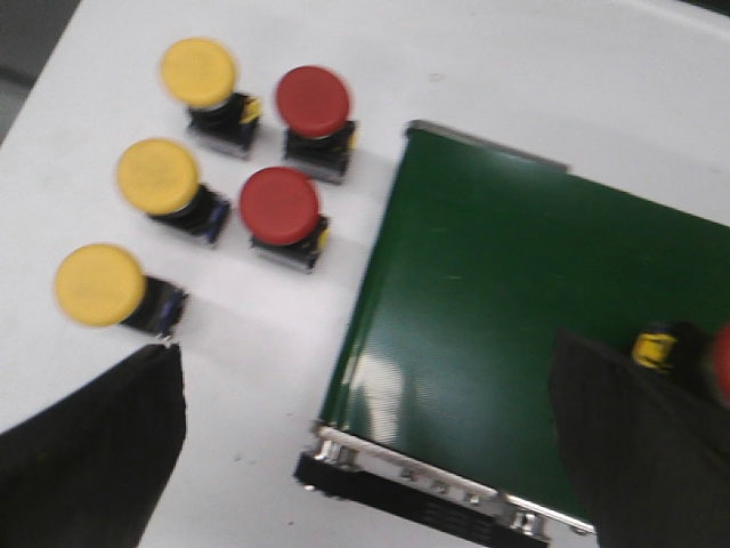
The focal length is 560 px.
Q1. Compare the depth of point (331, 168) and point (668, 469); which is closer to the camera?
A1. Point (668, 469).

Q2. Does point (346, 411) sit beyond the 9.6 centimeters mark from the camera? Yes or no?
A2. Yes.

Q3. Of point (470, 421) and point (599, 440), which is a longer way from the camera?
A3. Point (470, 421).

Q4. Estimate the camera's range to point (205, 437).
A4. 30.0 centimeters.

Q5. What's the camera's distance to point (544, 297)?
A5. 25.8 centimeters.

